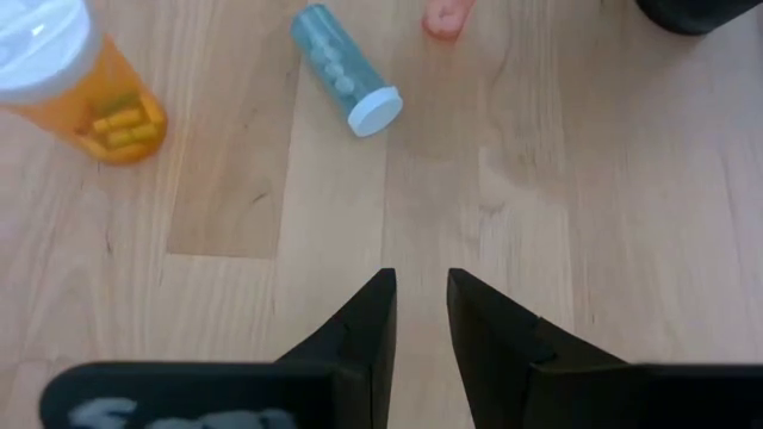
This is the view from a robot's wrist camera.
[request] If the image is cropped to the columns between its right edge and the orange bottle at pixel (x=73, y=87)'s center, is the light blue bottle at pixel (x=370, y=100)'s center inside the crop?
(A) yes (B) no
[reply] A
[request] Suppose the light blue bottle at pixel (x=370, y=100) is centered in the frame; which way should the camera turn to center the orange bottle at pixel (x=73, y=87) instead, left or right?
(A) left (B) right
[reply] A
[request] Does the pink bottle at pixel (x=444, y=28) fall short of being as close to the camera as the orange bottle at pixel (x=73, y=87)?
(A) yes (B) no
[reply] A
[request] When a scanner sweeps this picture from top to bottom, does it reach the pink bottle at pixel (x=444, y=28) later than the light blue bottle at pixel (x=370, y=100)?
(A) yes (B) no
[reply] B
